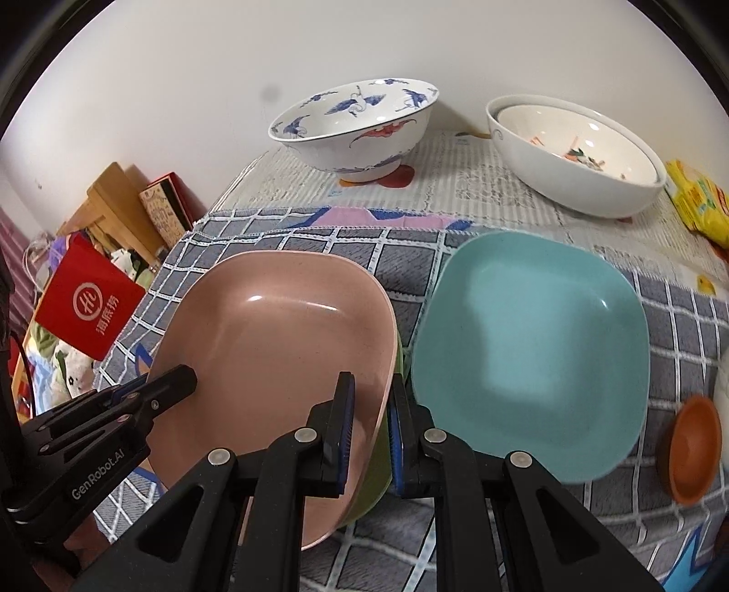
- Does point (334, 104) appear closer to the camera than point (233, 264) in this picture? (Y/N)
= N.
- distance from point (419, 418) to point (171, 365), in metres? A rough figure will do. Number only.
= 0.15
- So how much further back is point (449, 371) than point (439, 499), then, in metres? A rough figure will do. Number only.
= 0.09
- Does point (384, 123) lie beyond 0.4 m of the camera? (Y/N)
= N.
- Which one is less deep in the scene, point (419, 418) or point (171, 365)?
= point (419, 418)
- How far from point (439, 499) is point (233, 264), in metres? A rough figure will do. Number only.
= 0.17
